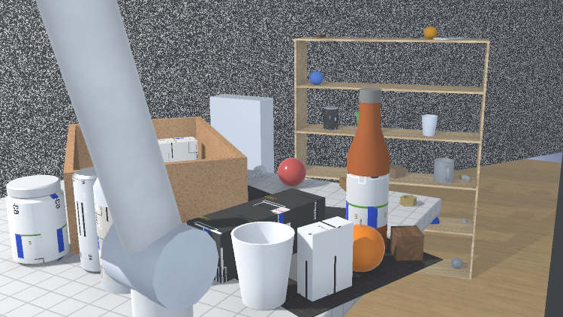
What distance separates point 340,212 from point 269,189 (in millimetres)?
204

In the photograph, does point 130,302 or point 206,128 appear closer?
point 130,302

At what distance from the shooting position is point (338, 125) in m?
2.975

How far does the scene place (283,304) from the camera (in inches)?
26.92

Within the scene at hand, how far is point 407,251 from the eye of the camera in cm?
79.5

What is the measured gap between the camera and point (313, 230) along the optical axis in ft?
2.235

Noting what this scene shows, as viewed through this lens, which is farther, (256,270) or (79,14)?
(256,270)

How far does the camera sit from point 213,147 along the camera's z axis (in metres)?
1.060

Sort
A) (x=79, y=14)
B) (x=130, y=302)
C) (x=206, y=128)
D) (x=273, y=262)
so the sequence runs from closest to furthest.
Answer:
(x=79, y=14)
(x=273, y=262)
(x=130, y=302)
(x=206, y=128)

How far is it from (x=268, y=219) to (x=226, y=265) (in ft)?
0.280

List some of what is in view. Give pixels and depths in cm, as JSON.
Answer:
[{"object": "box", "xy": [324, 258], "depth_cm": 68.7}, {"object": "nut", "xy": [407, 200], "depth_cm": 102.0}, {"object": "bottle", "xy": [368, 167], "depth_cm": 78.8}, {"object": "ball", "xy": [291, 172], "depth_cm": 111.6}]

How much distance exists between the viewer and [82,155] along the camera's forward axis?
3.815 feet

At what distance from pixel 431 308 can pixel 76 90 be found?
234.9 cm

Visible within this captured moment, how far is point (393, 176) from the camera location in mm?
2825

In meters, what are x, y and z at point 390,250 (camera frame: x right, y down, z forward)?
(0.157, 0.132, 0.829)

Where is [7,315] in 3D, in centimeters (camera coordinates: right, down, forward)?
(-31.3, 17.8, 67.1)

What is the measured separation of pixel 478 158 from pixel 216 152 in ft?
6.159

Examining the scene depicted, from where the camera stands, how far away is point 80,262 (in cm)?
80.8
